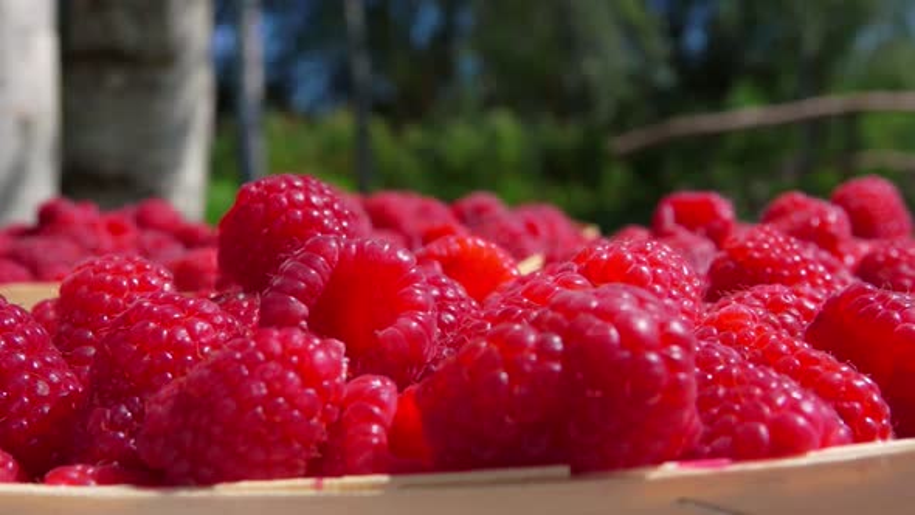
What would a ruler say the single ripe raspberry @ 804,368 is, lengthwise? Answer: 23 mm
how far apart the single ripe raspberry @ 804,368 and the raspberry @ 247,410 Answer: 60 mm
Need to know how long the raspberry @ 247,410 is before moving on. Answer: 21 mm
